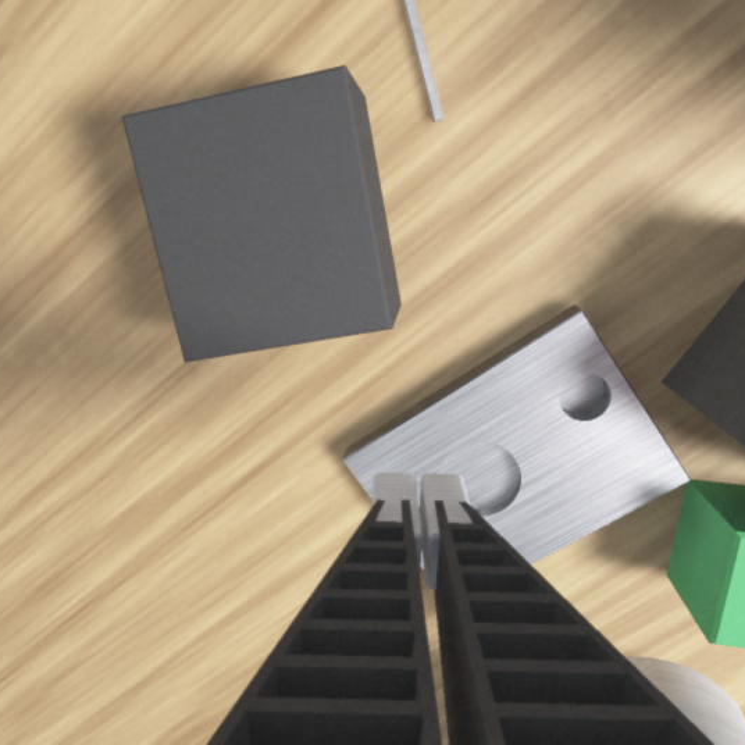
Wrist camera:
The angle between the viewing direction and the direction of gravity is 16°.
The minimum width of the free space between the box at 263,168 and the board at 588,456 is 29 millimetres.
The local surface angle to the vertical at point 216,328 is 90°.
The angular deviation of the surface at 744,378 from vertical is 0°.
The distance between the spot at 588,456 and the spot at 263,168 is 123 millimetres.
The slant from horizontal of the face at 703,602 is 90°.
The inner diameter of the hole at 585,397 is 15 millimetres.
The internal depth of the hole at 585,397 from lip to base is 8 millimetres.
